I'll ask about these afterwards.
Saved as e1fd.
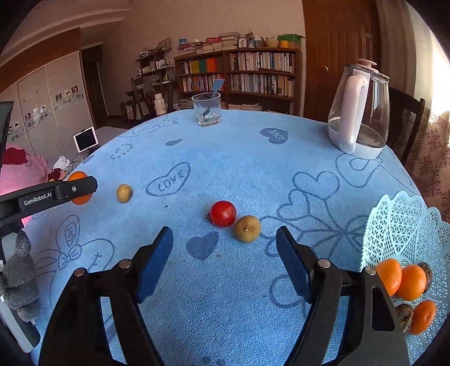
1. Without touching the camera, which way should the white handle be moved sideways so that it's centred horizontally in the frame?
Left.
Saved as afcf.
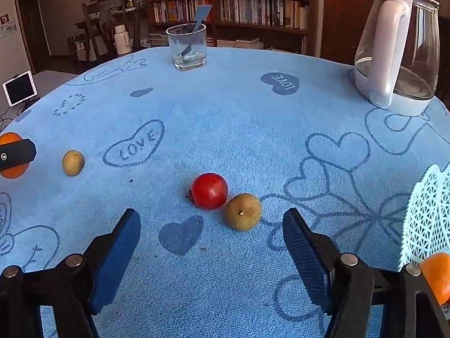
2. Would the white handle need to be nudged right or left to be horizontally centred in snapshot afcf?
Left.
